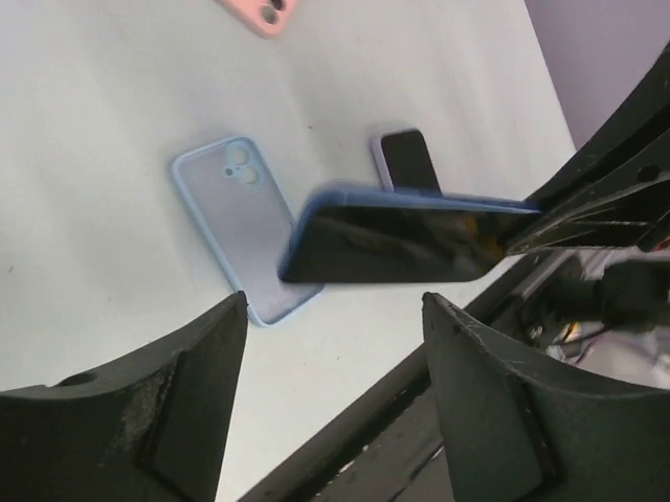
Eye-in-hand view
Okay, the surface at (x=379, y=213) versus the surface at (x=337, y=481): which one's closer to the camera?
the surface at (x=379, y=213)
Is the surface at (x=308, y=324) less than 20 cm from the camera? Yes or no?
no
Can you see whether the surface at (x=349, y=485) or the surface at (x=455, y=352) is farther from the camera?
the surface at (x=349, y=485)
